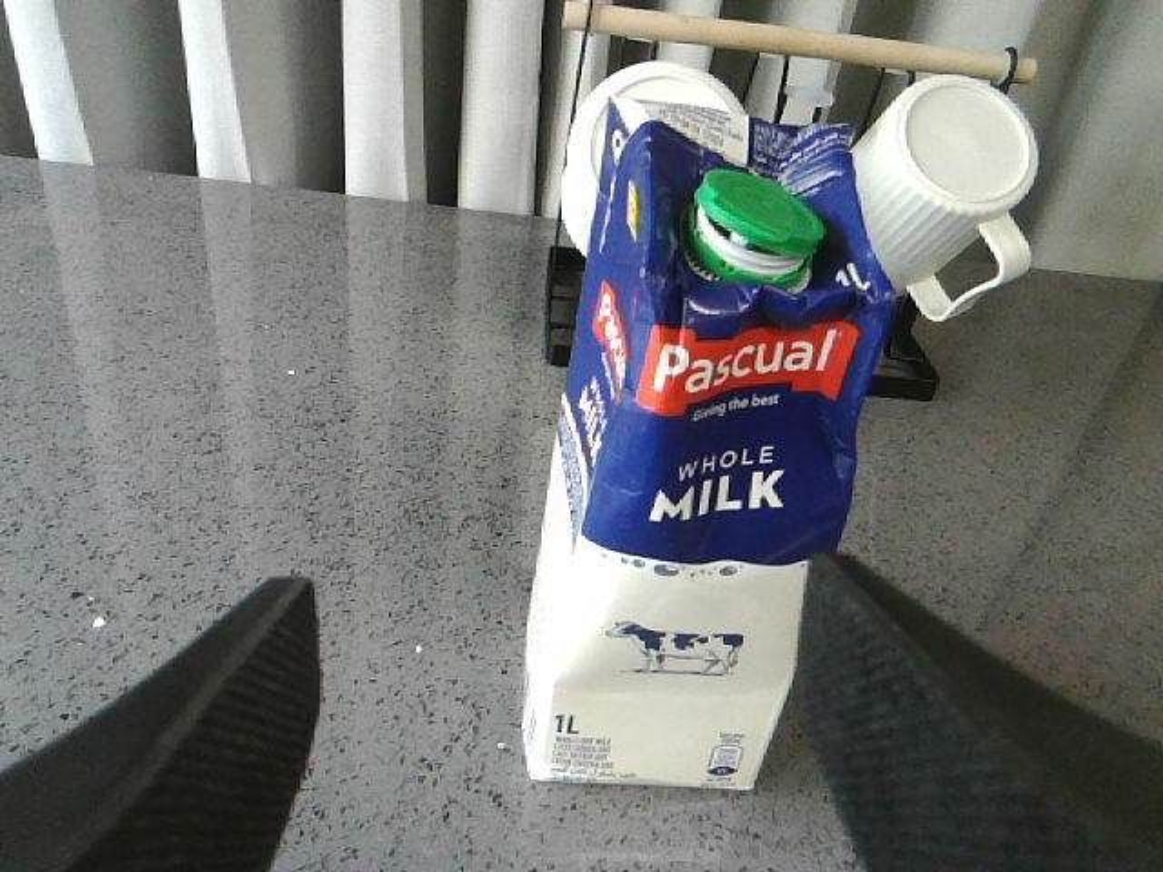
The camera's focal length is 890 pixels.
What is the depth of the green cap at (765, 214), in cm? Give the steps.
True size ≈ 2.9 cm
Endpoints: (703, 180), (819, 244)
Size in pixels = √((819 - 703)² + (244 - 180)²) = 132 px
Depth = focal length × true size / size in pixels = 890 × 2.9 / 132 = 19.6 cm
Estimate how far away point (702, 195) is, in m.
0.200
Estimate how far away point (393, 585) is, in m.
0.353
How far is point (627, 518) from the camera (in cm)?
21.6
